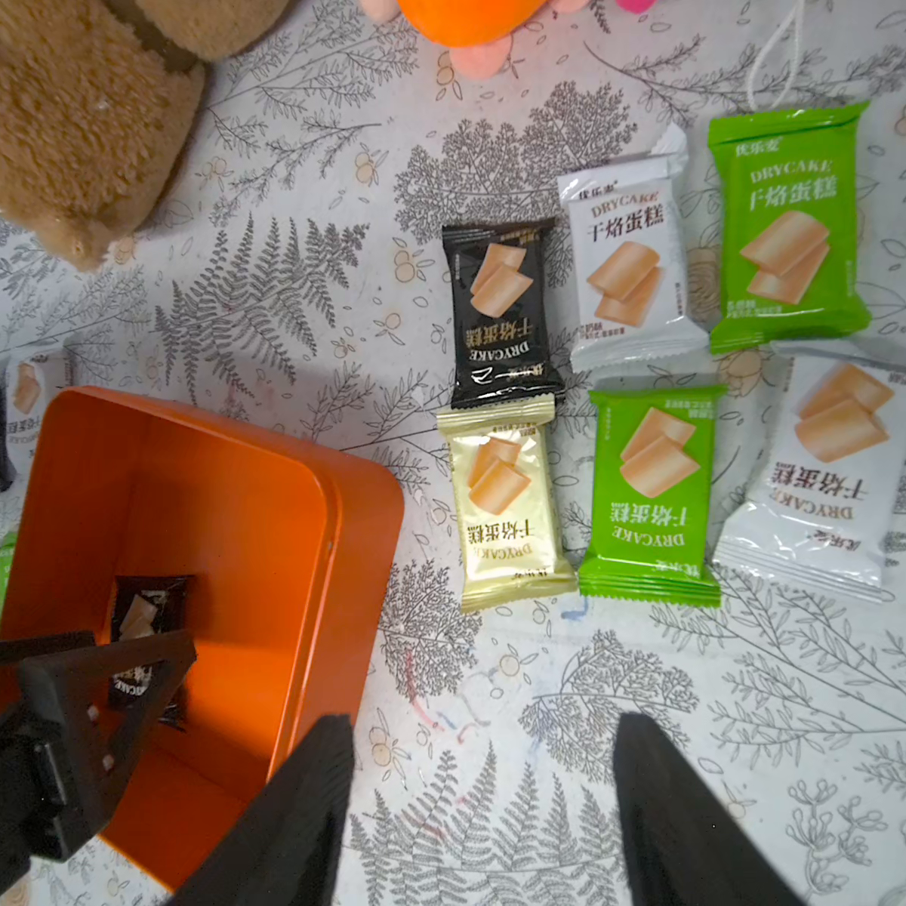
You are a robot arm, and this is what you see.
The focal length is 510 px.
How far forward until the jaws are level with the black packet near (502, 347) (inches)? A rough figure will do.
Approx. 6 inches
How far forward until the jaws are level with the orange storage box near (165, 488) (inches)? A rough figure will do.
Approx. 8 inches
How far forward until the jaws are level with the glossy cream packet near (517, 564) (inches)? A rough figure will do.
Approx. 4 inches
How far forward until the jaws are level with the green packet near (784, 155) (inches)? A rough figure will do.
Approx. 6 inches
Sideways, where's the green packet near (784, 155) compared to the fingertips (inches)? A rough figure will do.
Right 4 inches
